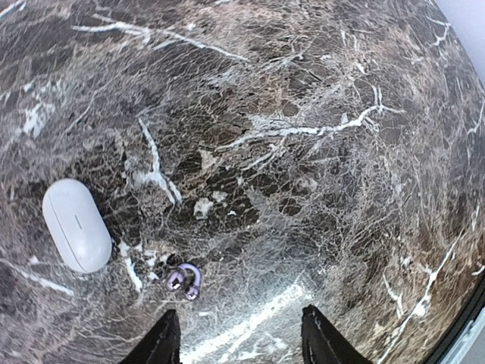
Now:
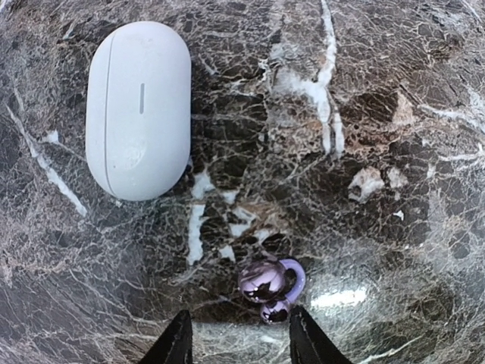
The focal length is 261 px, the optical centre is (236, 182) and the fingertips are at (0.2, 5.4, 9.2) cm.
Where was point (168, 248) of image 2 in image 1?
[124, 288]
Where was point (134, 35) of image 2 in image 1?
[59, 192]
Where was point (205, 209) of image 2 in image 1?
[131, 259]
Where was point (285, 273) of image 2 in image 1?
[185, 272]
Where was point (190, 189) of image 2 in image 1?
[119, 253]
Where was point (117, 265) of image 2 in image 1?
[103, 313]
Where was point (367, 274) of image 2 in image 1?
[233, 251]
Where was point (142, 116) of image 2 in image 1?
[82, 230]
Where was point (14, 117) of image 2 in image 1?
[0, 259]
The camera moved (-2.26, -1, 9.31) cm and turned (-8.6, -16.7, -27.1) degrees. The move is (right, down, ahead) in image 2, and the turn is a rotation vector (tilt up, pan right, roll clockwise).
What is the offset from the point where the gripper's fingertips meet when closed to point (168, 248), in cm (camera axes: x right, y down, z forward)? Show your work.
Same point in image 1: (124, 288)
Lens distortion: too large to triangulate
Estimated depth ≈ 10.4 cm
Right of the camera = (x - centre x) · depth / focal length = (168 - 236) · 10.4 / 261 = -2.7 cm
Down from the camera = (y - centre y) · depth / focal length = (248 - 182) · 10.4 / 261 = 2.6 cm
Offset = (right, down, depth) - fingertips = (-2.7, 2.6, 10.4) - (0.2, 5.4, 9.2) = (-2.9, -2.8, 1.2) cm
Is that point where the fingertips would close? no
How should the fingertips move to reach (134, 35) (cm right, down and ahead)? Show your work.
Same point in image 1: (59, 192)
Lens distortion: too large to triangulate
Estimated depth ≈ 7.5 cm
Right of the camera ≈ -3.5 cm
Down from the camera ≈ -5.1 cm
Offset = (right, down, depth) - fingertips = (-3.5, -5.1, 7.5) - (0.2, 5.4, 9.2) = (-3.7, -10.5, -1.7) cm
Is that point where the fingertips would close? no
